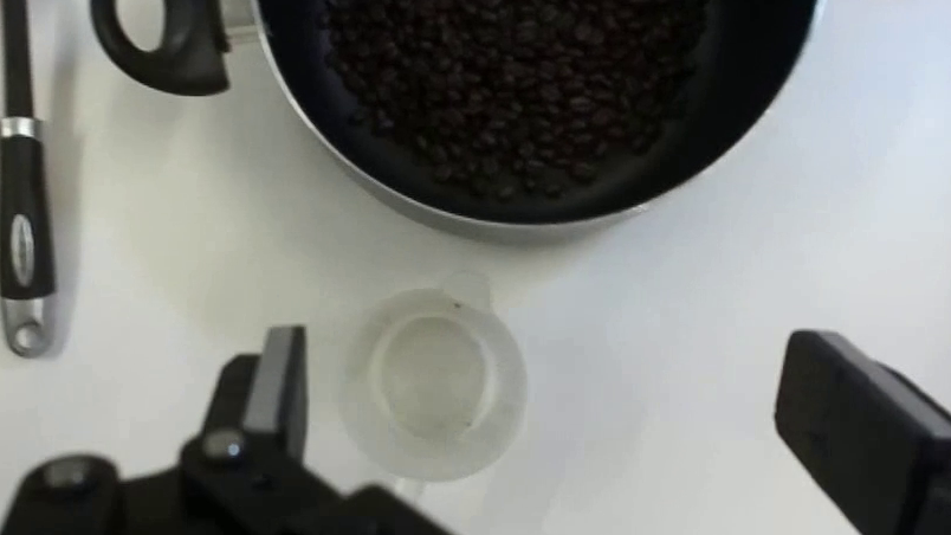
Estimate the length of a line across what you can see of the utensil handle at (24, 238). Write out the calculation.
True span: about 13.1 cm
Endpoints: (20, 117), (29, 357)
Span in the image = sqrt((29 - 20)^2 + (357 - 117)^2) = 240 px
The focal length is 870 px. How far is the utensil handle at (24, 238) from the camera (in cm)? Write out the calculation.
Depth = focal length * true span / span in the image = 870 * 13.1 / 240 = 47.5 cm
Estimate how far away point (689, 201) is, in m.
0.466
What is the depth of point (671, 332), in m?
0.459
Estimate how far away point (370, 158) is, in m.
0.470
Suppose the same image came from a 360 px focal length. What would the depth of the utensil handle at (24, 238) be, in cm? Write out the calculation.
Depth = focal length * true span / span in the image = 360 * 13.1 / 240 = 19.6 cm
